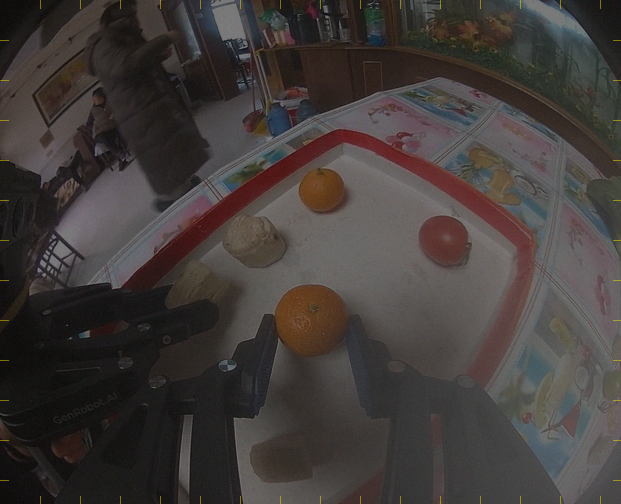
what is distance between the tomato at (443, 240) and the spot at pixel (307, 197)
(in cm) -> 10.1 cm
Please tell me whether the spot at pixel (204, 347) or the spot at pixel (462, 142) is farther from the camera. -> the spot at pixel (462, 142)
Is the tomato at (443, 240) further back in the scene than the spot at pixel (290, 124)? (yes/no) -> no
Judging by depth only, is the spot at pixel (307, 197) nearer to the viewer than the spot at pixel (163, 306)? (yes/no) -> no
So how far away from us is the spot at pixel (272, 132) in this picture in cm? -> 149.9 cm
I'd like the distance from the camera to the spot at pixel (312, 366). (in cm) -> 12.4 cm
